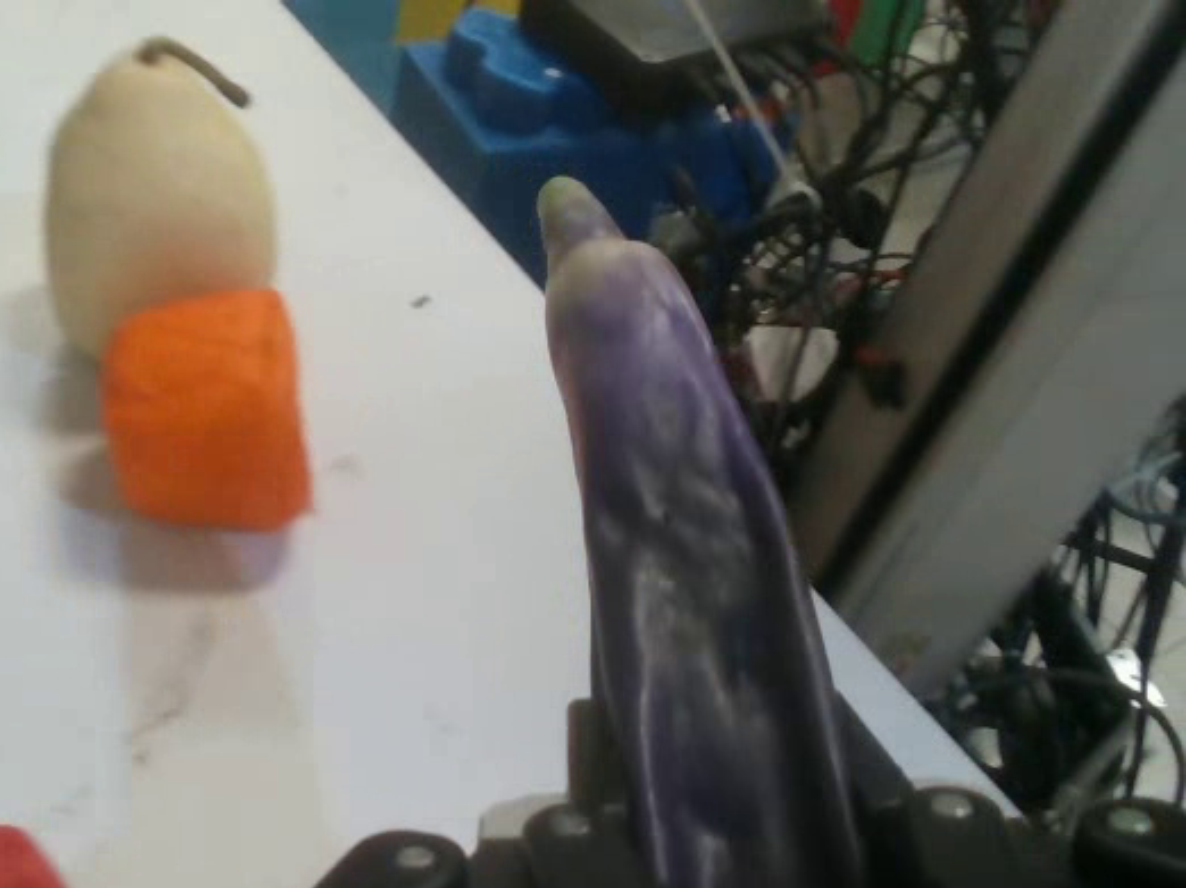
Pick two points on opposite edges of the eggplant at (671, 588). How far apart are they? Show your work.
Physical size ≈ 2.6 cm
Edge pixels: (595, 606), (796, 561)
Size in pixels = √((796 - 595)² + (606 - 561)²) = 206 px
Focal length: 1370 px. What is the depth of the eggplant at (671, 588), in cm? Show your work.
Depth = focal length × physical size / size in pixels = 1370 × 2.6 / 206 = 17.3 cm
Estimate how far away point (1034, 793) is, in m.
0.855
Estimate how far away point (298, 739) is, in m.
0.342
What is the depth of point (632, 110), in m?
1.038
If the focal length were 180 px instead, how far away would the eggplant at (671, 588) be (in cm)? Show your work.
Depth = focal length × physical size / size in pixels = 180 × 2.6 / 206 = 2.3 cm
